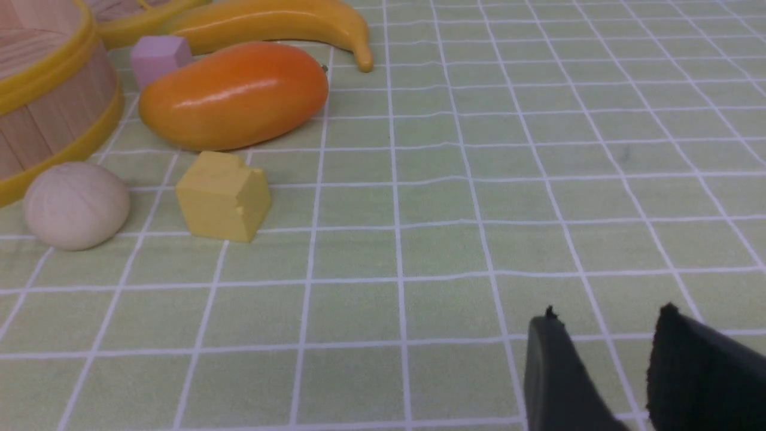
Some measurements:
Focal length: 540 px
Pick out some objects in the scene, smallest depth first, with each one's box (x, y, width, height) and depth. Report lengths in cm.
1. yellow block: [175, 151, 96, 91], 28.4 cm
2. white round object: [23, 162, 107, 89], 28.8 cm
3. wooden bowl: [0, 0, 124, 207], 33.6 cm
4. orange mango: [138, 42, 191, 109], 34.2 cm
5. pink block: [130, 35, 64, 55], 38.9 cm
6. yellow banana: [160, 0, 213, 72], 45.5 cm

